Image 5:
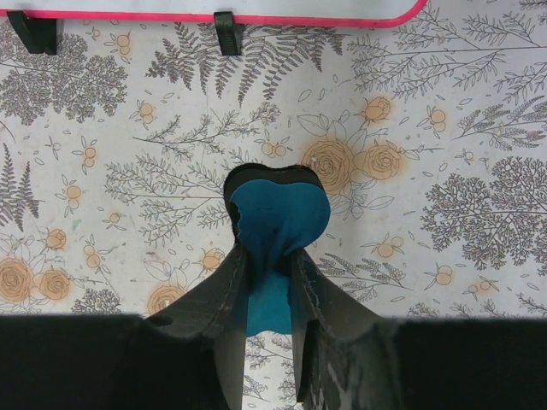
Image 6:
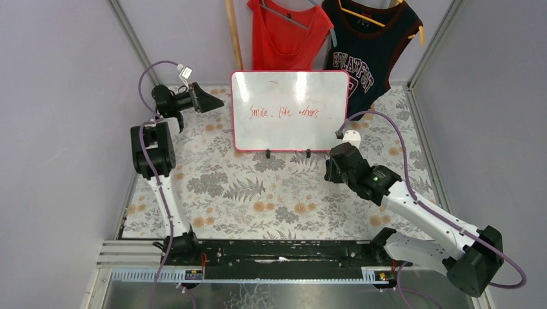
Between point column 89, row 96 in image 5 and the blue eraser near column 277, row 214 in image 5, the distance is 257 mm.
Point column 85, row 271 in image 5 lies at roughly 314 mm from the camera.
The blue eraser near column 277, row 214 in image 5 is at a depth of 129 mm.
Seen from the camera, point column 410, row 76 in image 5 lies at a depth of 278 mm.
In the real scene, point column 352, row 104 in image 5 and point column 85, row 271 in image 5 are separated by 260 mm, point to point.
